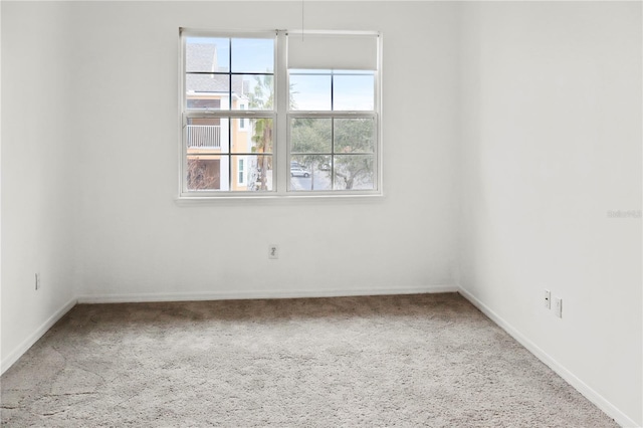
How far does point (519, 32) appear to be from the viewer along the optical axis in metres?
3.06

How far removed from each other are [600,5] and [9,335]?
3.45m

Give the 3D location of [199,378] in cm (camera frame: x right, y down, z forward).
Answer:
(-63, 85, 257)

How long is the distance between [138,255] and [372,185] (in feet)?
6.53

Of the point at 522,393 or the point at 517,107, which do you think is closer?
the point at 522,393

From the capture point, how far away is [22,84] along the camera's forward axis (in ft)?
9.55

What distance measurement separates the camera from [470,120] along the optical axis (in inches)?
153

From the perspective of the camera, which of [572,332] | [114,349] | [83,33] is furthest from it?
[83,33]

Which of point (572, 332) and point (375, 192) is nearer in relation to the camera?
point (572, 332)

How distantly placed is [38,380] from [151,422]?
812 millimetres

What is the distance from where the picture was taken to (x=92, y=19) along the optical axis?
3.81 metres

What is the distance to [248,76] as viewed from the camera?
4.05m

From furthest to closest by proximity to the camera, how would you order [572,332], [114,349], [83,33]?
[83,33]
[114,349]
[572,332]

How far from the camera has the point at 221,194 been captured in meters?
4.07

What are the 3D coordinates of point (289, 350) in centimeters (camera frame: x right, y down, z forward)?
(-19, 82, 298)

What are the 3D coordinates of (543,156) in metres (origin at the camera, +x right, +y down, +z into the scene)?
(1.24, -0.32, 2.79)

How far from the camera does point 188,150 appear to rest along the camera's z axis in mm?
4020

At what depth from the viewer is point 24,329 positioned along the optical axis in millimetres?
2955

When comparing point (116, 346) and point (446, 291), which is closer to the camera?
point (116, 346)

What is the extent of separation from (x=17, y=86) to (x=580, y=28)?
304 cm

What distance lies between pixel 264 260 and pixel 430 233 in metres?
1.41

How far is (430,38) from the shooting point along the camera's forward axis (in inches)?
161

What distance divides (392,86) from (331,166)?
82 centimetres
